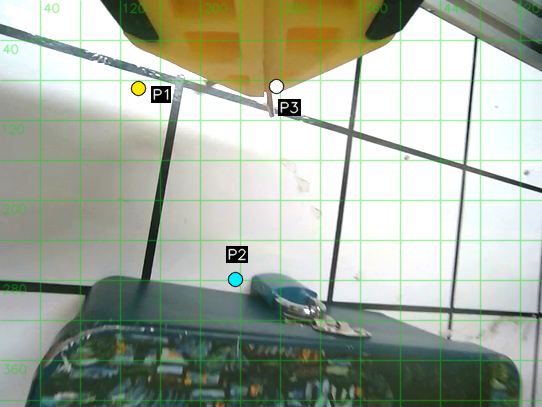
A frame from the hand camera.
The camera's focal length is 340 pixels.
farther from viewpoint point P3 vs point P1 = Point P1.
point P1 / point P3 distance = 95 mm.
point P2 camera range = 167 mm.
